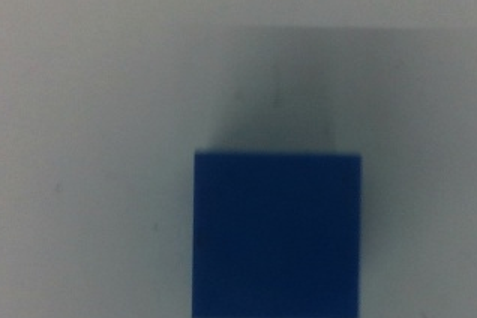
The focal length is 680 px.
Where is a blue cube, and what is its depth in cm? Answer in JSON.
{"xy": [275, 198], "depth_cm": 20.6}
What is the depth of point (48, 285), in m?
0.26
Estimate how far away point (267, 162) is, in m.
0.20
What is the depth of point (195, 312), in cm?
20.7
